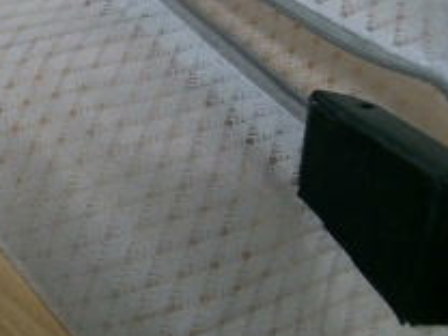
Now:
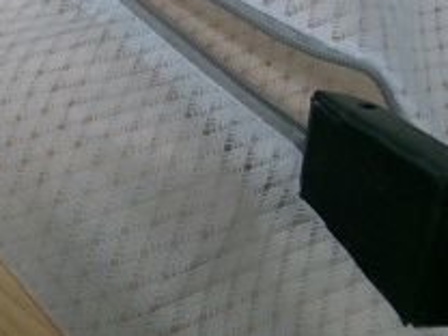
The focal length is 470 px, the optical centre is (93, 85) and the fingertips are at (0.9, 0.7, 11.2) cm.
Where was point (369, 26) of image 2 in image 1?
[435, 31]
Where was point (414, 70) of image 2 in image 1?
out of view
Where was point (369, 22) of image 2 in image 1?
[434, 26]
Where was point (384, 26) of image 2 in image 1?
out of view
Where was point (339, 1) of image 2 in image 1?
[401, 1]
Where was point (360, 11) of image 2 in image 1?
[425, 14]
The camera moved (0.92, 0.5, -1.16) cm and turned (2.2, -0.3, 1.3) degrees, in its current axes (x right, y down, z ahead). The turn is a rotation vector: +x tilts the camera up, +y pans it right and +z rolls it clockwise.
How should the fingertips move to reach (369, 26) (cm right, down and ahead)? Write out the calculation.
Same point in image 1: (435, 31)
Lens distortion: small
With the camera's turn undone = (435, 31) rotated by (-2.2, 0.3, -1.3) degrees = (436, 41)
Shift in x = 436 - 369 = 67 px
Pixels from centre = 436 - 93 = 343 px
Depth = (focal length * move right - pixels from centre * move ahead) / shift = (470 * 0.92 - 343 * (-1.16)) / 67 = (432.4 - (-397.88)) / 67 = 830.28 / 67 = 12.4 cm
Right of the camera = (x - centre x) * depth / focal length = (369 - 93) * 12.4 / 470 = 7.3 cm
Down from the camera = (y - centre y) * depth / focal length = (26 - 85) * 12.4 / 470 = -1.6 cm
Offset = (right, down, depth) - fingertips = (7.3, -1.6, 12.4) - (0.9, 0.7, 11.2) = (6.4, -2.3, 1.2) cm
Between the fingers? no
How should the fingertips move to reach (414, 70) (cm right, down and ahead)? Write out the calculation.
Same point in image 1: out of view, so can't triangulate
Estimated depth ≈ 13.3 cm
Right of the camera = (x - centre x) * depth / focal length = (414 - 93) * 13.3 / 470 = 9.1 cm
Down from the camera = (y - centre y) * depth / focal length = (70 - 85) * 13.3 / 470 = -0.4 cm
Offset = (right, down, depth) - fingertips = (9.1, -0.4, 13.3) - (0.9, 0.7, 11.2) = (8.2, -1.1, 2.1) cm
Between the fingers? no
